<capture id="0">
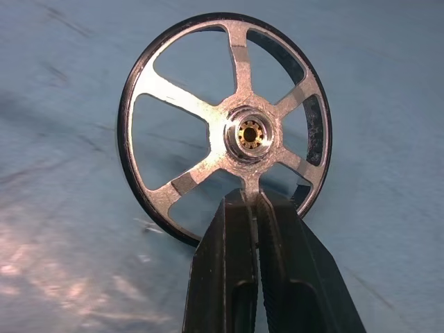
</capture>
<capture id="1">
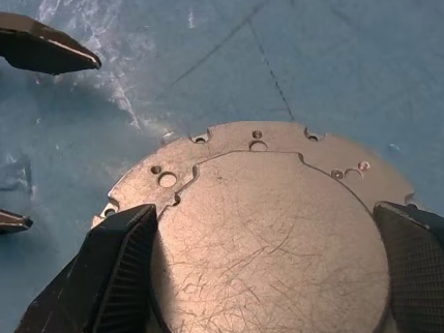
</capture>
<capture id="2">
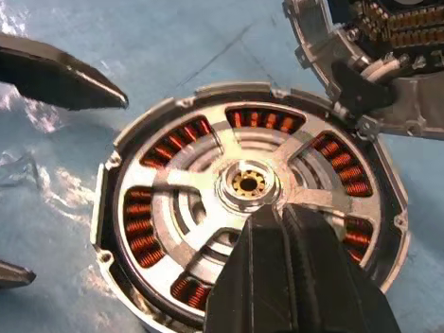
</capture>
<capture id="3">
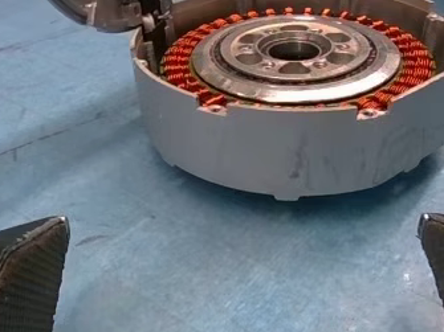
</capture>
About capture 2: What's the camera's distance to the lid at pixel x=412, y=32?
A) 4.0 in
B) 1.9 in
A)
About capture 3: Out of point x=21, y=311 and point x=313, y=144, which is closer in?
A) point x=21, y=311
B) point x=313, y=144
A)
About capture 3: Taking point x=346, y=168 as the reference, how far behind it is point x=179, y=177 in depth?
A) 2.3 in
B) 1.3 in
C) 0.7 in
B)
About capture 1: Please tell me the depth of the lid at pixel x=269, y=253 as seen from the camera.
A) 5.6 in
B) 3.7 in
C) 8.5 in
B)
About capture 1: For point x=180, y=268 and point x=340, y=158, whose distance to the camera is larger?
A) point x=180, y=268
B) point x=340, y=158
B)
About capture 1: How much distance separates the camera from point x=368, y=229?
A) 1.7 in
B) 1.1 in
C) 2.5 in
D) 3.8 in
D)
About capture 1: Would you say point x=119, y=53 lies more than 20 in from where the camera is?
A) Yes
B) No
B)
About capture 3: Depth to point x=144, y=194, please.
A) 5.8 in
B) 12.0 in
A)
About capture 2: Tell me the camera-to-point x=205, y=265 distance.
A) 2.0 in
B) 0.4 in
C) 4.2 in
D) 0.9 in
C)
